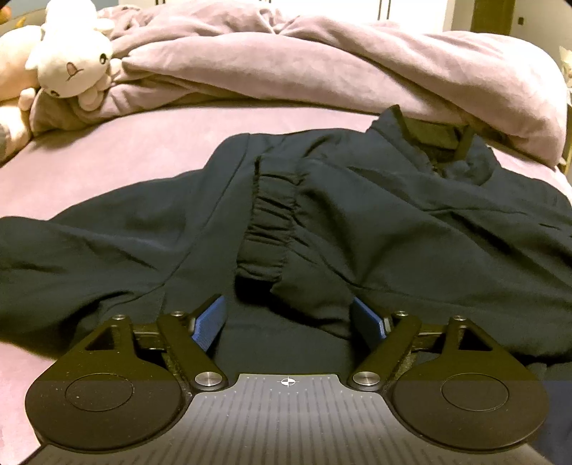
depth difference (the pink bed at (107, 150) farther than point (126, 258)): 7.2 inches
the duvet at (322, 61) to point (463, 324) depth separation: 11.3 inches
front-most of point (437, 409), point (107, 267): point (437, 409)
farther of point (271, 140) and point (146, 367): point (271, 140)
depth at point (360, 61): 14.5 inches
the duvet at (322, 61) to the pink bed at (107, 150) dist: 14.6 inches
